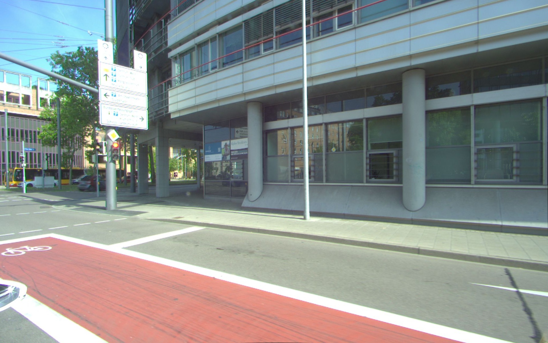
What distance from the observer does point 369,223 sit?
8.28 meters

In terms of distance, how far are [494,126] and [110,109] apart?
15.3 metres

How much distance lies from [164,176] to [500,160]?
17.4 m

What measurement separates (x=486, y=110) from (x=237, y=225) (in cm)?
784

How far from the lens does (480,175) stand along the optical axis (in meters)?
7.90

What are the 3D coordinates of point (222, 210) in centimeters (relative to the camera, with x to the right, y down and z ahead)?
(-213, 133, 1159)

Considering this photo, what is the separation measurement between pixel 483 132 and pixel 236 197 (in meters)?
10.5

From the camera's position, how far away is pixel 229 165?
14.9m

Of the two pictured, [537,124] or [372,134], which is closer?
[537,124]

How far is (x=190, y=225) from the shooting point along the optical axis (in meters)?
9.23

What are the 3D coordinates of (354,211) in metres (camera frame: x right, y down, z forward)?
(2.57, 1.08, 8.97)

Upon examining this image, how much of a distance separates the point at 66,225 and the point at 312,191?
8.47 m

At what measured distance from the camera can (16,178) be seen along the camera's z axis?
39.7 m

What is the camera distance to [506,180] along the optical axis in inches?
299

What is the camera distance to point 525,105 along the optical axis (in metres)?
7.51

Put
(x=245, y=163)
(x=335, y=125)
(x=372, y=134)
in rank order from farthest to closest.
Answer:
1. (x=245, y=163)
2. (x=335, y=125)
3. (x=372, y=134)

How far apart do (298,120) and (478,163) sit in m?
5.95

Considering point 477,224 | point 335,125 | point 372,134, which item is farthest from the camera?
point 335,125

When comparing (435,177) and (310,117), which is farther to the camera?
(310,117)

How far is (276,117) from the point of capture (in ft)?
38.8

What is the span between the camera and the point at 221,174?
50.6 feet

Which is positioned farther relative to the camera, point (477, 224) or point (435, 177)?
point (435, 177)

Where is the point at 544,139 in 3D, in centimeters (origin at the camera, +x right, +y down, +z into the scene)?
(692, -92, 719)
